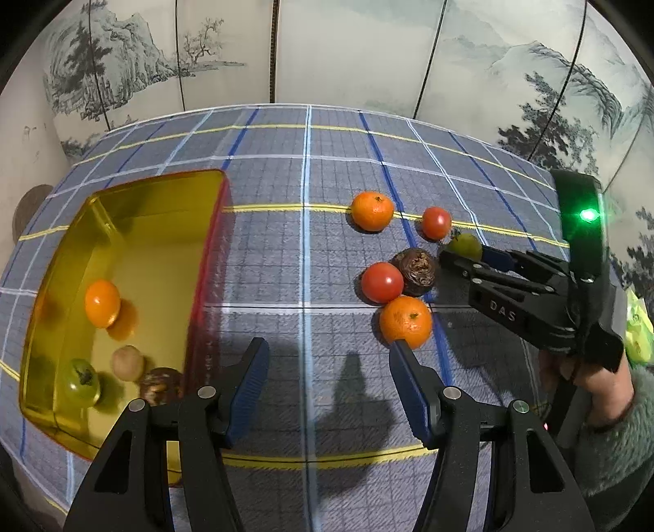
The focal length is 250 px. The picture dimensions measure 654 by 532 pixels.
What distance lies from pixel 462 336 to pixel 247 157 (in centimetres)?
31.7

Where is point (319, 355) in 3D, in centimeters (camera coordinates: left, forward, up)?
(0.6, 16.3, -5.3)

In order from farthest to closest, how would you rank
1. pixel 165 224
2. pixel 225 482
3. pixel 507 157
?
pixel 507 157, pixel 165 224, pixel 225 482

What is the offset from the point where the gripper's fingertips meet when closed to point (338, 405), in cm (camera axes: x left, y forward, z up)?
(-0.7, 1.5, -4.7)

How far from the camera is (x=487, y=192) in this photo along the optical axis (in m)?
0.317

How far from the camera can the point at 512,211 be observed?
300 millimetres

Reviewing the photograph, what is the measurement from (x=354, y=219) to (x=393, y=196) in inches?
3.09

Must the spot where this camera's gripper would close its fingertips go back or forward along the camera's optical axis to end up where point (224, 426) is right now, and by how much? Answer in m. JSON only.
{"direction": "back", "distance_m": 0.069}

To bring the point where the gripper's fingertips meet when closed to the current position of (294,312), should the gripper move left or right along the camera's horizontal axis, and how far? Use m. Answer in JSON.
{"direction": "left", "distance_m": 0.024}

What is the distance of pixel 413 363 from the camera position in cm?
9.2

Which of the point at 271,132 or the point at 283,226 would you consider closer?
the point at 283,226

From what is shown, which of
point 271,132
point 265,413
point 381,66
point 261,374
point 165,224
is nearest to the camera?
point 261,374

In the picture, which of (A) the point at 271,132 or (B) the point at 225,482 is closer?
(B) the point at 225,482

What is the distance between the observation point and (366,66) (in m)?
0.573

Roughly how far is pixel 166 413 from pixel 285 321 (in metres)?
0.115

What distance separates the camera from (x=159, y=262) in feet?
0.616

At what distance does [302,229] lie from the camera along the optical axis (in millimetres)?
224

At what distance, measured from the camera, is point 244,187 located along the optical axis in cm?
25.3

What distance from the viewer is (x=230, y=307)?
175 millimetres

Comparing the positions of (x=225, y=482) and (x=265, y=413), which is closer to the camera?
(x=225, y=482)

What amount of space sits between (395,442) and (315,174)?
0.277 metres

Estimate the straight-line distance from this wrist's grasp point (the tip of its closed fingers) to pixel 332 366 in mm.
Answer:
38

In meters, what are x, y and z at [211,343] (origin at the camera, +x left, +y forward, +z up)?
(0.073, 0.142, -0.042)

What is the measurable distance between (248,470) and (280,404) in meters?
0.051

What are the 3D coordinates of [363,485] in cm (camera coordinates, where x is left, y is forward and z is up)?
(-2.2, 11.5, -12.9)

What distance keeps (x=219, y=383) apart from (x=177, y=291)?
131mm

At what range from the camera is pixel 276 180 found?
0.865 ft
